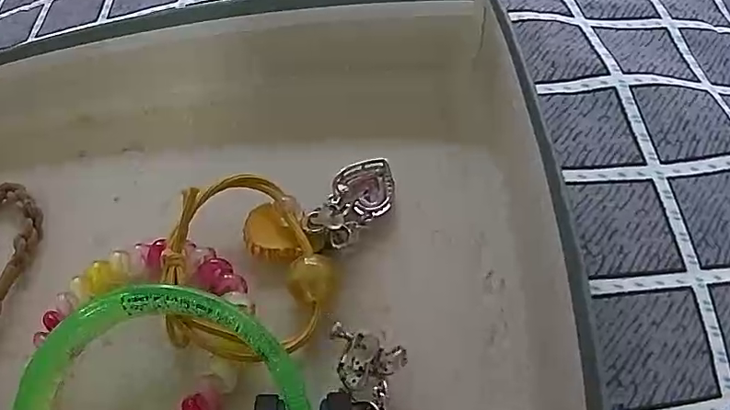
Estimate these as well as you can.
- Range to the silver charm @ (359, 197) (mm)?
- Somewhere near 159 mm.
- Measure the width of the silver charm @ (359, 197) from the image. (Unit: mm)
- Roughly 16 mm.
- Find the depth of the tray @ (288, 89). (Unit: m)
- Approximately 0.186 m.
